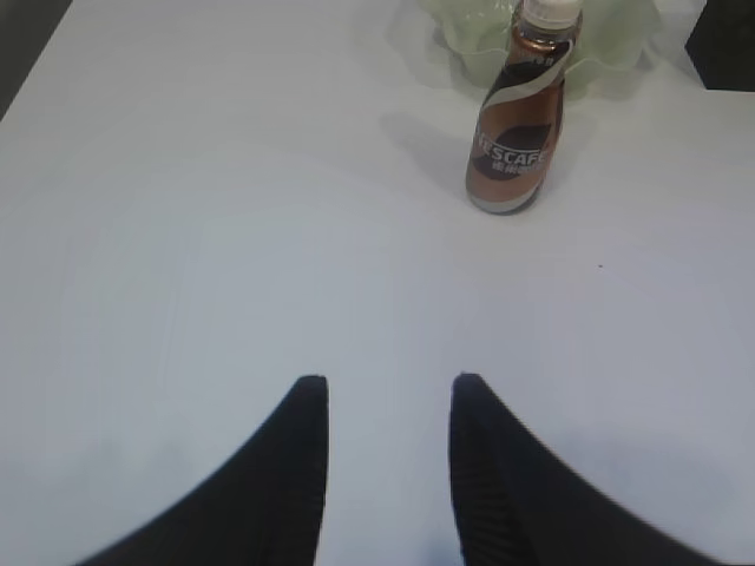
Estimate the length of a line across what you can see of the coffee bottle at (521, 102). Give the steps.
Real size ≈ 4.9 cm
Edges: (488, 95), (562, 112)
Apparent size = √((562 − 488)² + (112 − 95)²) = 76 px
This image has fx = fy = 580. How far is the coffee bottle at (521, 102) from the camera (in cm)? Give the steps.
Distance from the camera = focal length × real size ÷ apparent size = 580 × 4.9 ÷ 76 = 37.4 cm
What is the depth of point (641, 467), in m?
0.33
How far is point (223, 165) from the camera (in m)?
0.47
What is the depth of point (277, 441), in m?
0.09
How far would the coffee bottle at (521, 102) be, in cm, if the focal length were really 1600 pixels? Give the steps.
Distance from the camera = focal length × real size ÷ apparent size = 1600 × 4.9 ÷ 76 = 103.2 cm
